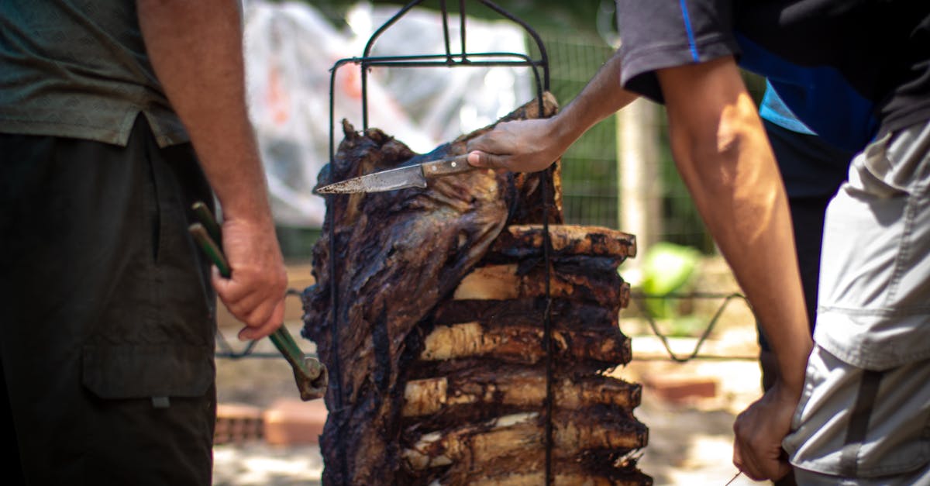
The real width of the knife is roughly 0.03 m.
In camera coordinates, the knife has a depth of 1.70 m.
